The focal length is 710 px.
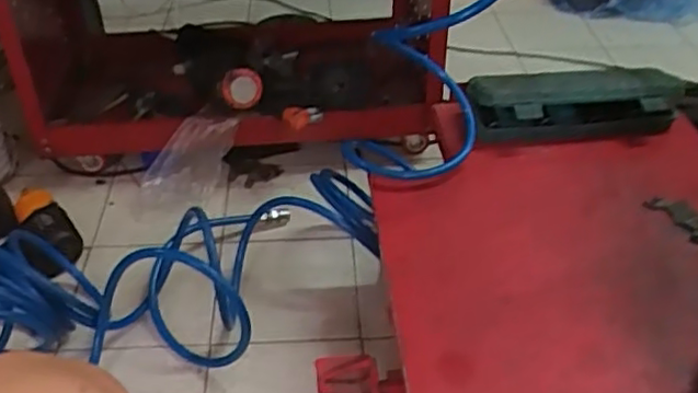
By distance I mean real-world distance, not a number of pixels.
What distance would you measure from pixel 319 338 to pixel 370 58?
0.515 metres

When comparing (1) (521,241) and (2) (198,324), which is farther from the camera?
(2) (198,324)

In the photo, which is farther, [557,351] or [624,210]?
[624,210]

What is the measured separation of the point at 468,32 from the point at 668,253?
108.8 cm

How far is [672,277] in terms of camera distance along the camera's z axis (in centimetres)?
79.9

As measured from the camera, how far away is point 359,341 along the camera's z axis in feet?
3.118

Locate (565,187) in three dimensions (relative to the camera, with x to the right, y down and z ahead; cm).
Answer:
(27.4, -1.1, 91.1)

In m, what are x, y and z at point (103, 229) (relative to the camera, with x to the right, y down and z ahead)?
(-0.394, 0.053, 1.138)

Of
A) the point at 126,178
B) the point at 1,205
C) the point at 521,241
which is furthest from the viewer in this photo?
the point at 126,178

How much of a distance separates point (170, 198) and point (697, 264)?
75.7 cm

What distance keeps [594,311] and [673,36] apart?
120.4cm

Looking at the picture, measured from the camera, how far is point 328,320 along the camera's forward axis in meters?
0.971

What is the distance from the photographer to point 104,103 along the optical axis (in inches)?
51.14

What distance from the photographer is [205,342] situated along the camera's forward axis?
93.2 cm

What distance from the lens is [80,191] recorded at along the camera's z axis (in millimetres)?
1180

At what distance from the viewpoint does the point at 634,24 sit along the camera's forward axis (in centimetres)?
176.0

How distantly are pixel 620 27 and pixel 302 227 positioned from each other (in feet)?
3.568

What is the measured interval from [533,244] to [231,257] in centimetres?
48.1

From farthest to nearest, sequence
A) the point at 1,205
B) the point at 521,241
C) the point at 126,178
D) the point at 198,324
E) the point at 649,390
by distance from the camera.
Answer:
the point at 126,178, the point at 1,205, the point at 198,324, the point at 521,241, the point at 649,390

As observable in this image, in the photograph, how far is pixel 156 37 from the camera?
4.429ft

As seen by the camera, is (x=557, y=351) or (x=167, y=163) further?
(x=167, y=163)

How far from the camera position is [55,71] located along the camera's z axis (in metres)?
1.390

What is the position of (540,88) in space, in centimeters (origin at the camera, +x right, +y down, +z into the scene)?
(26.1, -14.8, 98.0)
